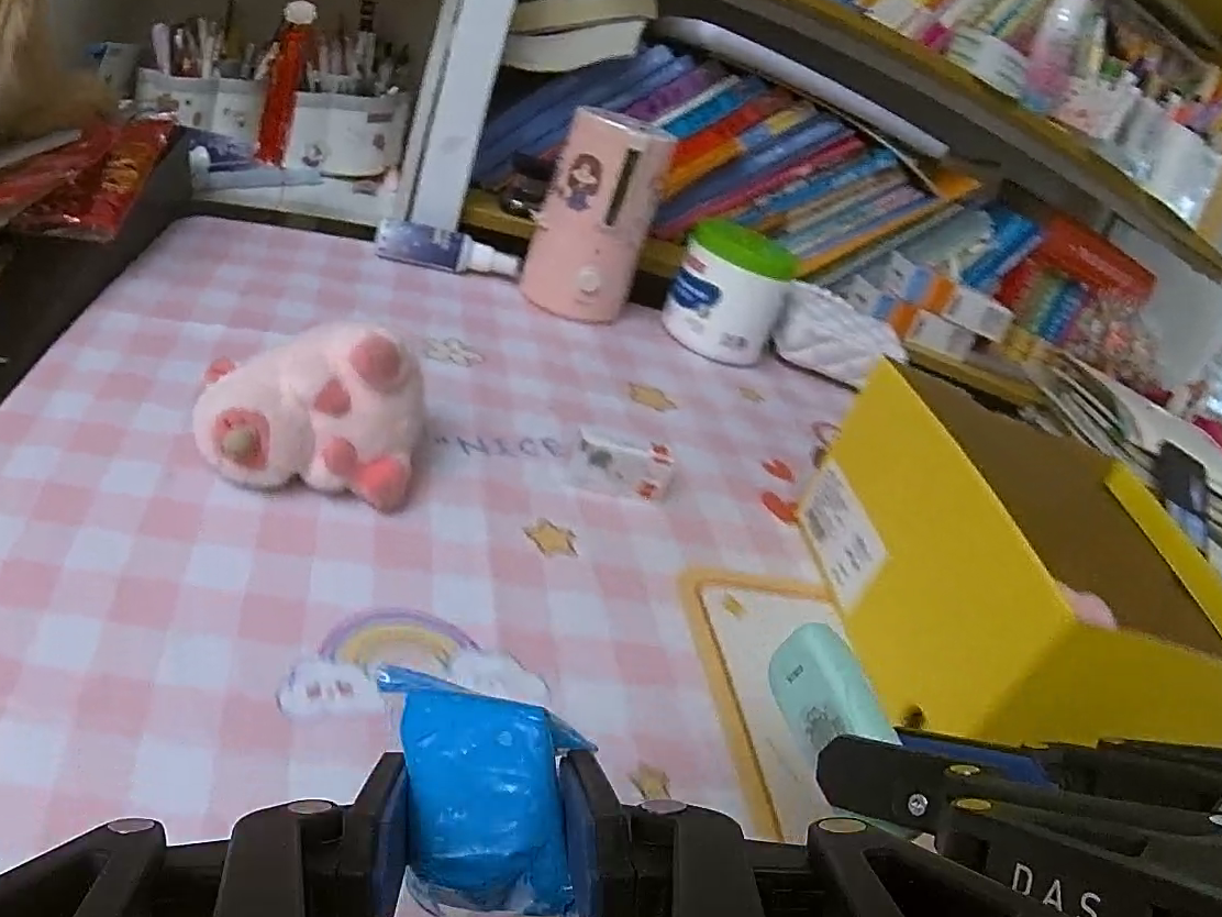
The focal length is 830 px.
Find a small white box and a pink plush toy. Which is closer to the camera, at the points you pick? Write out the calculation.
Small white box: at (624, 464), depth: about 43.9 cm
Pink plush toy: at (317, 420), depth: about 35.6 cm
Comparison: 35.6 < 43.9
Closer to the camera: pink plush toy
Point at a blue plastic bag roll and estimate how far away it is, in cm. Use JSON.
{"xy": [481, 805], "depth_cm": 12.4}
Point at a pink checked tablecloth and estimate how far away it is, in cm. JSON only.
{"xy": [108, 585], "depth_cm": 30.9}
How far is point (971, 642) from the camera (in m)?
0.314
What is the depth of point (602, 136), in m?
0.541
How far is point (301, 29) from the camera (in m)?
0.533
